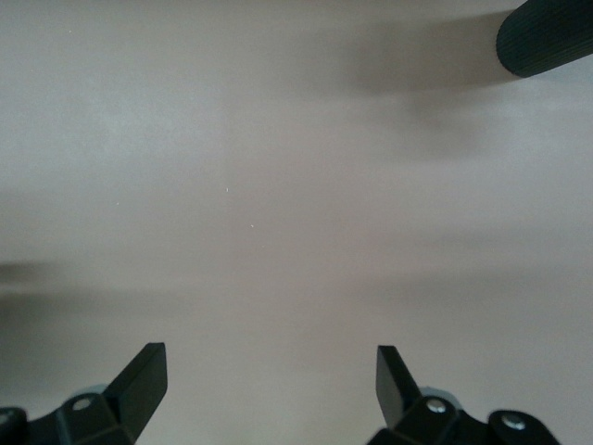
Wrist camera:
### Find the left/right offset of the black cylinder relative to the tips of the gripper. Roughly is fine. Write numbers in words.
right: twenty-eight centimetres

### How far forward is the black cylinder, measured from the fingertips along where the gripper points? Roughly is fine. Write numbers in words.
twenty-five centimetres

### From the gripper's perspective, how far above or below its aim is the black cylinder? Roughly is fine. Write numbers in words.
up: twenty-four centimetres

